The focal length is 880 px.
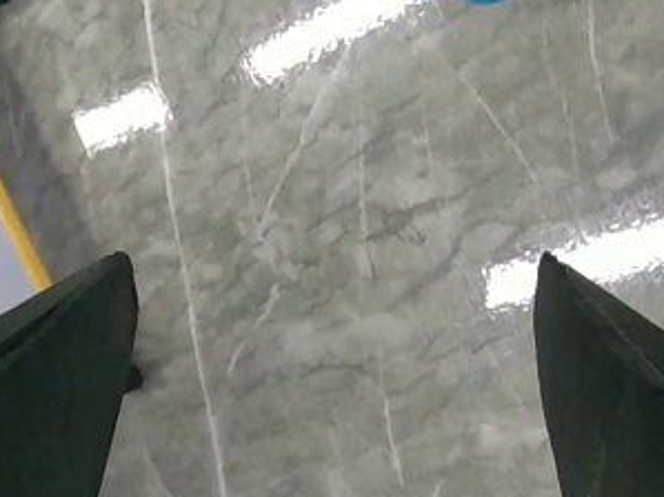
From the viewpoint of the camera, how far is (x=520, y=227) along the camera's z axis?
233 millimetres

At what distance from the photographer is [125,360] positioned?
14.7 centimetres

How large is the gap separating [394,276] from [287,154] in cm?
4.9

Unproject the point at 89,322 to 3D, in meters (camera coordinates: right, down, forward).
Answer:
(-0.035, 0.011, 0.129)

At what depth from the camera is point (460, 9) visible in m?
0.22

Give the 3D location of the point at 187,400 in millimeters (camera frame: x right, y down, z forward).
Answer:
(-53, 55, 329)

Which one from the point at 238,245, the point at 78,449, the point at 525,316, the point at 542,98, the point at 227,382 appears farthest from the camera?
the point at 227,382

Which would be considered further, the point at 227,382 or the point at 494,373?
the point at 227,382

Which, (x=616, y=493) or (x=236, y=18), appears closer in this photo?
(x=616, y=493)

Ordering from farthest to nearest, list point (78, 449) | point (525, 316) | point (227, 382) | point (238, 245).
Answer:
1. point (227, 382)
2. point (238, 245)
3. point (525, 316)
4. point (78, 449)

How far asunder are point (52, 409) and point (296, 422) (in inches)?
7.65

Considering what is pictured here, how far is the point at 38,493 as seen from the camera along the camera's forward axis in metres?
0.11

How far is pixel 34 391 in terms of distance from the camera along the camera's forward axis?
108 mm

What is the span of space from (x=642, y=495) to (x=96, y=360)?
79 millimetres

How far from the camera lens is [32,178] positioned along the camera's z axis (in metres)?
0.33

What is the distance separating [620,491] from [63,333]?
7.2 cm

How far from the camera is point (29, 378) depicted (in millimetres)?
106

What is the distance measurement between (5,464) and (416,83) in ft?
0.53

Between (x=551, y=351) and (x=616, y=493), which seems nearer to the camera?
(x=616, y=493)

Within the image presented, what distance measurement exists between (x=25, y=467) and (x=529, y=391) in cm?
17.2

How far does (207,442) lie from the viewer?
13.05 inches

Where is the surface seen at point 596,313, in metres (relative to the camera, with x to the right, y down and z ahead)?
(0.035, 0.008, 0.114)

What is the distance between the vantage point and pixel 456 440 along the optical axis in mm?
270
